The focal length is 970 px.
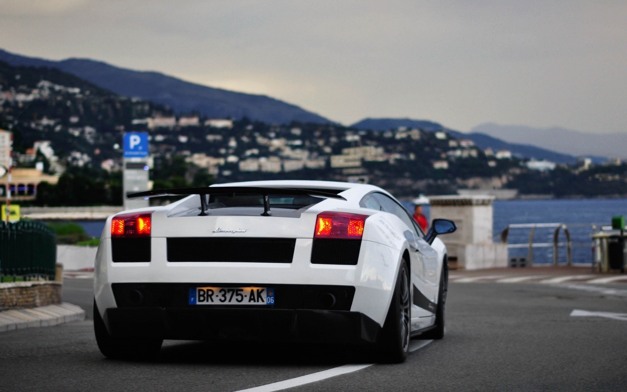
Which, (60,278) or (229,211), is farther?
(60,278)

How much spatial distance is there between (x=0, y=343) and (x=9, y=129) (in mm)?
31319

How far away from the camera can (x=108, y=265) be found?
20.4 feet

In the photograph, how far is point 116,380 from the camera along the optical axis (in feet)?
18.2

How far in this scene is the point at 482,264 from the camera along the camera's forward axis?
2889cm

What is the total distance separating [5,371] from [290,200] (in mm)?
2247

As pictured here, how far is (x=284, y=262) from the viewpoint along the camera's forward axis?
5945 mm

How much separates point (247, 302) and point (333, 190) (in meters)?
1.51

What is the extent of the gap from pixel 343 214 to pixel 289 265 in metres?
0.49

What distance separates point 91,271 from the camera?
41125mm

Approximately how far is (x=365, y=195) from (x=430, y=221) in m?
38.5

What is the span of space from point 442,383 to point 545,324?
506 centimetres

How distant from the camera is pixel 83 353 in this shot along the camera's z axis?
6.96m

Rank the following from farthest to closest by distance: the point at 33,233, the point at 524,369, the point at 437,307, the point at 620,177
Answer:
the point at 620,177
the point at 33,233
the point at 437,307
the point at 524,369

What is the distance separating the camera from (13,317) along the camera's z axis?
406 inches

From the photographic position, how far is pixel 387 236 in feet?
21.0

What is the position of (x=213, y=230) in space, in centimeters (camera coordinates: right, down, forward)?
(-62, 21, 603)

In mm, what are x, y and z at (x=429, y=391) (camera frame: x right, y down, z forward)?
(635, 1065, 5289)

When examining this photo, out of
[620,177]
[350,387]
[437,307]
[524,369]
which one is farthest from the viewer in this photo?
[620,177]

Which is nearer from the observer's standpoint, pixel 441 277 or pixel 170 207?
pixel 170 207

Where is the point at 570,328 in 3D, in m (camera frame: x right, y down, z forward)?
(2.57, 1.32, 9.67)

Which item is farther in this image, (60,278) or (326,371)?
(60,278)

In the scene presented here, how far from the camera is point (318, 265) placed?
5930mm
